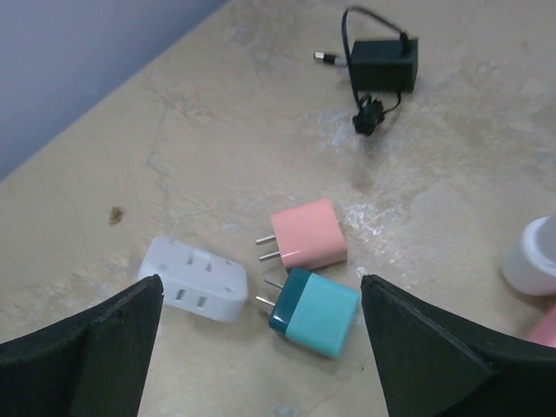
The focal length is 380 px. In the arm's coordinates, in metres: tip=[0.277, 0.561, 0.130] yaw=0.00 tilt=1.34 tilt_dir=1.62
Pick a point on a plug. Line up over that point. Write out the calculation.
Plug: at (314, 307)
Going straight down, the gripper lands at: (294, 328)
Offset right in the image ~ 0.012 m
Offset up in the image ~ 0.012 m
Image right, in the arm's axes = (cos(yaw), sin(yaw)) = (cos(0.00), sin(0.00)) = (1.000, 0.000)
Image up, in the arm's axes = (-sin(yaw), cos(yaw)) = (0.000, 1.000)
Move = offset right * image right + offset up * image up = 0.012 * (1.000, 0.000) + 0.012 * (0.000, 1.000) = (0.012, 0.012) m
New position = tip + move = (0.277, 0.561) + (0.012, 0.012) = (0.289, 0.573) m
Distance to move = sqrt(0.012**2 + 0.012**2) = 0.017 m
Already lined up (within 0.02 m)? 0.017 < 0.02, so yes
